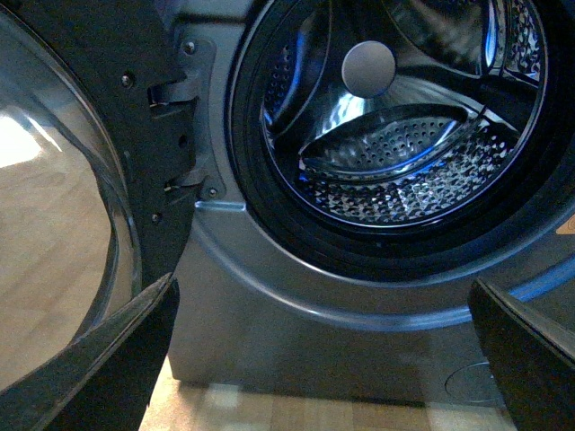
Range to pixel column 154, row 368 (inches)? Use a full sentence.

From the lens, pixel column 154, row 368 is about 3.4in away.

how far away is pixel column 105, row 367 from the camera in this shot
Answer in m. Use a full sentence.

Measured from the camera, pixel column 105, row 367 is 0.066m away.

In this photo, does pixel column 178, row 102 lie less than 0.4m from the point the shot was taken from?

Yes.

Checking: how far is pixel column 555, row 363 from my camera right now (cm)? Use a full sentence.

Pixel column 555, row 363 is at a depth of 7.0cm.

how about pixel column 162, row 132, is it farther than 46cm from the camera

No.

